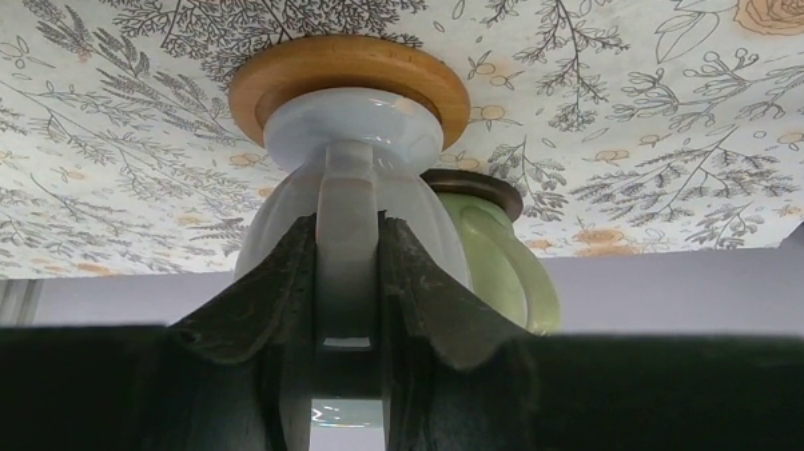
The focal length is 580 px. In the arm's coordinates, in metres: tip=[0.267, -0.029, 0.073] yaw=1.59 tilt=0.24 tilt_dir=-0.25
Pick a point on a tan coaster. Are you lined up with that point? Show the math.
Tan coaster: pixel (350, 79)
Where the gripper would land: (361, 169)
Offset right in the picture ≈ -0.006 m
Offset up in the picture ≈ -0.019 m, after correcting for the viewing angle (in raw pixels, the point is above the landing spot)
Picture right, in the arm's axes = (cos(yaw), sin(yaw)) = (cos(1.59), sin(1.59)) = (-0.019, 1.000)
Picture up, in the arm's axes = (-sin(yaw), cos(yaw)) = (-1.000, -0.019)
Move = offset right * picture right + offset up * picture up = -0.006 * (-0.019, 1.000) + (-0.019) * (-1.000, -0.019) = (0.019, -0.006) m
New position = tip + move = (0.267, -0.029) + (0.019, -0.006) = (0.286, -0.035) m
Distance to move = sqrt(0.019^2 + (-0.006)^2) = 0.01992 m
Lined up (within 0.02 m)? 0.01992 < 0.02, so yes
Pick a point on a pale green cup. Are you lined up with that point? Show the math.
Pale green cup: pixel (497, 252)
Where the gripper would land: (361, 169)
Offset right in the picture ≈ 0.055 m
Offset up in the picture ≈ -0.084 m
Picture right, in the arm's axes = (cos(yaw), sin(yaw)) = (cos(1.59), sin(1.59)) = (-0.019, 1.000)
Picture up, in the arm's axes = (-sin(yaw), cos(yaw)) = (-1.000, -0.019)
Move = offset right * picture right + offset up * picture up = 0.055 * (-0.019, 1.000) + (-0.084) * (-1.000, -0.019) = (0.083, 0.057) m
New position = tip + move = (0.267, -0.029) + (0.083, 0.057) = (0.350, 0.028) m
Distance to move = sqrt(0.083^2 + 0.057^2) = 0.101 m
Lined up (within 0.02 m)? 0.101 >= 0.02, so no
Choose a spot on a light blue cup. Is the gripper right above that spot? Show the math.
Light blue cup: pixel (350, 152)
Where the gripper would land: (361, 169)
Offset right in the picture ≈ -0.004 m
Offset up in the picture ≈ -0.020 m, after correcting for the viewing angle (in raw pixels, the point is above the landing spot)
Picture right, in the arm's axes = (cos(yaw), sin(yaw)) = (cos(1.59), sin(1.59)) = (-0.019, 1.000)
Picture up, in the arm's axes = (-sin(yaw), cos(yaw)) = (-1.000, -0.019)
Move = offset right * picture right + offset up * picture up = -0.004 * (-0.019, 1.000) + (-0.020) * (-1.000, -0.019) = (0.020, -0.004) m
New position = tip + move = (0.267, -0.029) + (0.020, -0.004) = (0.287, -0.033) m
Distance to move = sqrt(0.020^2 + (-0.004)^2) = 0.02040 m
Lined up (within 0.02 m)? 0.02040 >= 0.02, so no
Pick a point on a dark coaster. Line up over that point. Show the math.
Dark coaster: pixel (474, 190)
Where the gripper would land: (361, 169)
Offset right in the picture ≈ 0.051 m
Offset up in the picture ≈ -0.112 m
Picture right, in the arm's axes = (cos(yaw), sin(yaw)) = (cos(1.59), sin(1.59)) = (-0.019, 1.000)
Picture up, in the arm's axes = (-sin(yaw), cos(yaw)) = (-1.000, -0.019)
Move = offset right * picture right + offset up * picture up = 0.051 * (-0.019, 1.000) + (-0.112) * (-1.000, -0.019) = (0.111, 0.053) m
New position = tip + move = (0.267, -0.029) + (0.111, 0.053) = (0.378, 0.024) m
Distance to move = sqrt(0.111^2 + 0.053^2) = 0.123 m
Already lined up (within 0.02 m)? 0.123 >= 0.02, so no
